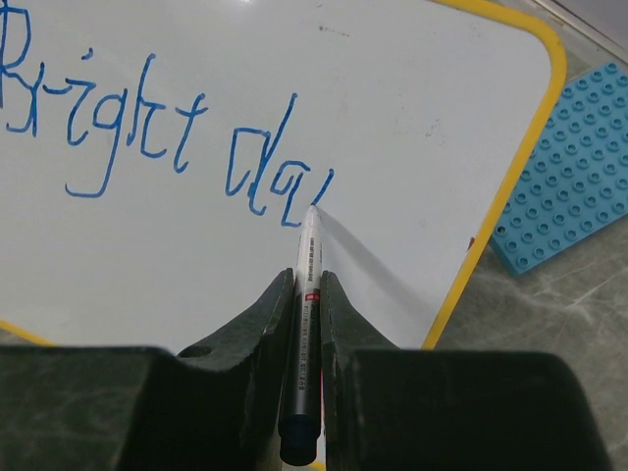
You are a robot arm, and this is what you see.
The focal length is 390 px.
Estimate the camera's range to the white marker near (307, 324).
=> Close to 116 millimeters.
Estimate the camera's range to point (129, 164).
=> Close to 221 millimeters.
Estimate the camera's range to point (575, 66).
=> Close to 382 millimeters.
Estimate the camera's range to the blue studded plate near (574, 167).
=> Close to 338 millimeters.
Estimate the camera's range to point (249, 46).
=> Close to 194 millimeters.
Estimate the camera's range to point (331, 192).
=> Close to 203 millimeters.
